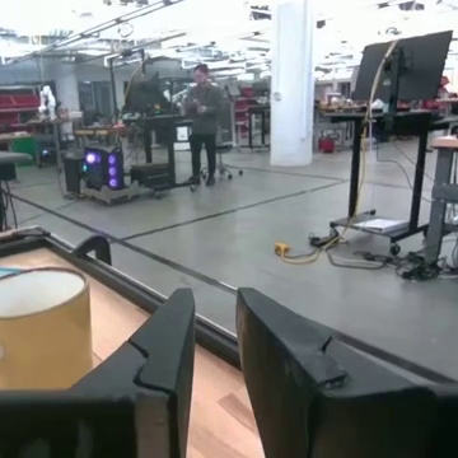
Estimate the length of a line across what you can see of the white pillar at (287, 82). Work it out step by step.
Actual size ~ 50.1 cm
Endpoints: (271, 82), (313, 83)
Apparent size = sqrt((313 - 271)**2 + (83 - 82)**2) = 42 px
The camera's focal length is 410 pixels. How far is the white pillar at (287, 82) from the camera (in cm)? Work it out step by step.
Depth = focal length * actual size / apparent size = 410 * 50.1 / 42 = 489.1 cm
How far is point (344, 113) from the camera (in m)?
2.96
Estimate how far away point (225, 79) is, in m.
5.79
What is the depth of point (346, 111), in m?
3.00
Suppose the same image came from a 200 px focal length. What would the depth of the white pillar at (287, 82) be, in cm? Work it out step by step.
Depth = focal length * actual size / apparent size = 200 * 50.1 / 42 = 238.6 cm
